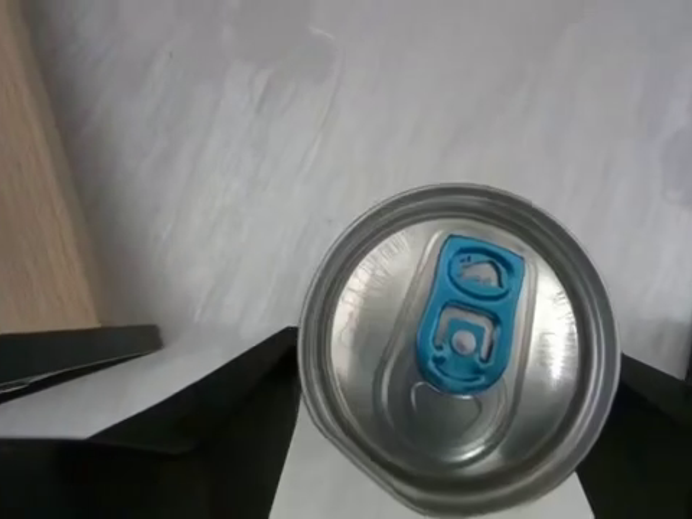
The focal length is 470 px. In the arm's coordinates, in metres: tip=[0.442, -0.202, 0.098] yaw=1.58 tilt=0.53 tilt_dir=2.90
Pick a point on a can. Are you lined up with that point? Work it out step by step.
Can: at (459, 355)
Where the gripper would land: (417, 345)
Error right in the picture ≈ -0.001 m
Error up in the picture ≈ -0.001 m
Picture right, in the arm's axes = (cos(yaw), sin(yaw)) = (cos(1.58), sin(1.58)) = (-0.009, 1.000)
Picture up, in the arm's axes = (-sin(yaw), cos(yaw)) = (-1.000, -0.009)
Move = error right × picture right + error up × picture up = -0.001 × (-0.009, 1.000) + (-0.001) × (-1.000, -0.009) = (0.001, -0.001) m
Target = tip + move = (0.442, -0.202) + (0.001, -0.001) = (0.443, -0.203) m
Length of the move = √(0.001² + (-0.001)²) = 0.001 m
Lined up (within 0.02 m)? 0.001 < 0.02, so yes
